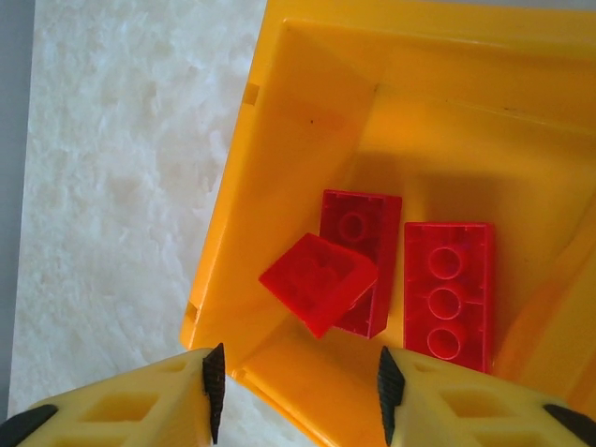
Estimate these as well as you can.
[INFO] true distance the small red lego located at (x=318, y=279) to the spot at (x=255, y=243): 3.1 centimeters
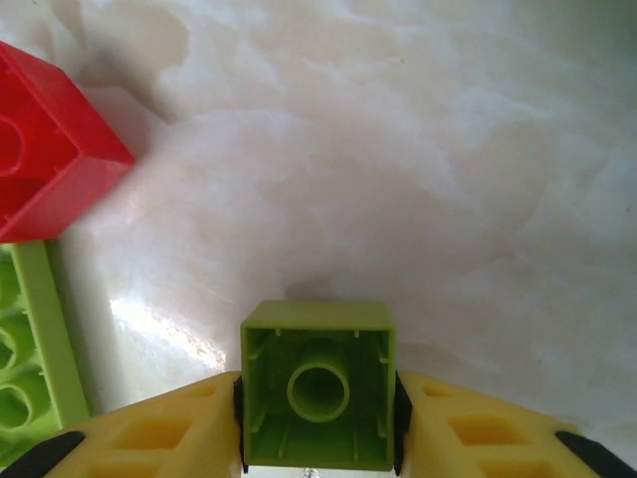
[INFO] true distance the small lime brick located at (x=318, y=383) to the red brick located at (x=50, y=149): 8.2 centimeters
